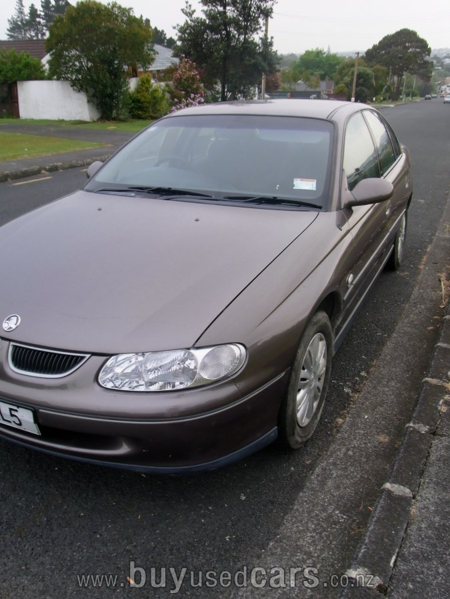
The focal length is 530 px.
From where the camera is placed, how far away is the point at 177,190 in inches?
126

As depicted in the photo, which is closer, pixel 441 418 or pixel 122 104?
pixel 441 418

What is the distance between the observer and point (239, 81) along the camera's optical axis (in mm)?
23594

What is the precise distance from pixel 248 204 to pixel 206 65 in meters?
22.5

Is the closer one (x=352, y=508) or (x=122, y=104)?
(x=352, y=508)

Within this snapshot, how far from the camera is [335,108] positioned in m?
3.59

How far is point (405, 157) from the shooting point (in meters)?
5.00

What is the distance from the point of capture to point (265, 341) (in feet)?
6.80

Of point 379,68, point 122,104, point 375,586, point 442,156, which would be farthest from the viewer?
point 379,68

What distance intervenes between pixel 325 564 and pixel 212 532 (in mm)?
446

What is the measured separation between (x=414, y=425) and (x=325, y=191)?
4.38ft

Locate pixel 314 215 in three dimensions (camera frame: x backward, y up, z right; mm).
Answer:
(-2836, 452, 479)

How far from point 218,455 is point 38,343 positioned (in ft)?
2.65

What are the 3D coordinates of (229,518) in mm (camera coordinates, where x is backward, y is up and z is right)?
(-2158, -893, 16)

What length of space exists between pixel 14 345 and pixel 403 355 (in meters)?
2.49

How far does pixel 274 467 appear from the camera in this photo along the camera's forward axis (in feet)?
8.06

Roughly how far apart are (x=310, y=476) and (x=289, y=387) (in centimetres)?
48

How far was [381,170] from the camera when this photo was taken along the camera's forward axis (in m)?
4.02

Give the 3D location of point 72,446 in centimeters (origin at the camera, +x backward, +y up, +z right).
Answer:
(-202, -56, -58)

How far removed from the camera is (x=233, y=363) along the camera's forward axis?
1.98 m

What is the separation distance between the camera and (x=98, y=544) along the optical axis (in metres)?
2.02

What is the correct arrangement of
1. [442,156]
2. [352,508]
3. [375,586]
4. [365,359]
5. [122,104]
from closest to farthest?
1. [375,586]
2. [352,508]
3. [365,359]
4. [442,156]
5. [122,104]

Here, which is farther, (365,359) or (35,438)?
(365,359)
